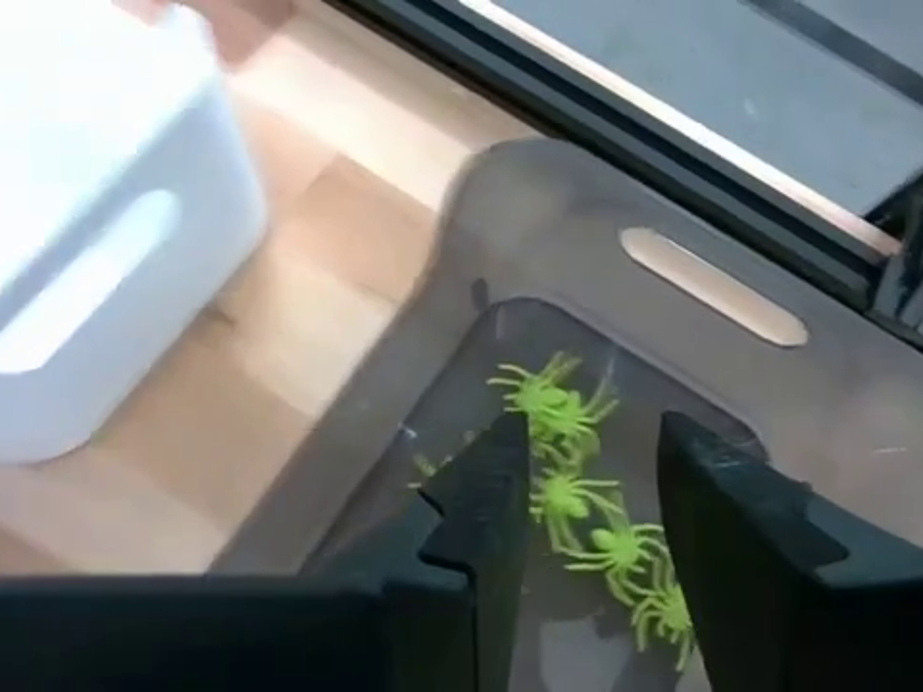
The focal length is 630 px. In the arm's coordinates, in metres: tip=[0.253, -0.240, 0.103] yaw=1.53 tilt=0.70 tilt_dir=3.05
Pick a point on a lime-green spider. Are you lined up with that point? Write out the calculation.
Lime-green spider: at (625, 541)
Where the gripper would land if it went straight down: (566, 500)
Gap right in the image ≈ 0.019 m
Gap up in the image ≈ -0.012 m
Image right, in the arm's axes = (cos(yaw), sin(yaw)) = (cos(1.53), sin(1.53)) = (0.041, 0.999)
Image up, in the arm's axes = (-sin(yaw), cos(yaw)) = (-0.999, 0.041)
Move = gap right × image right + gap up × image up = 0.019 × (0.041, 0.999) + (-0.012) × (-0.999, 0.041) = (0.013, 0.018) m
Target = tip + move = (0.253, -0.240) + (0.013, 0.018) = (0.266, -0.222) m
Distance to move = √(0.013² + 0.018²) = 0.022 m
Lined up (within 0.02 m)? 0.022 ≥ 0.02, so no
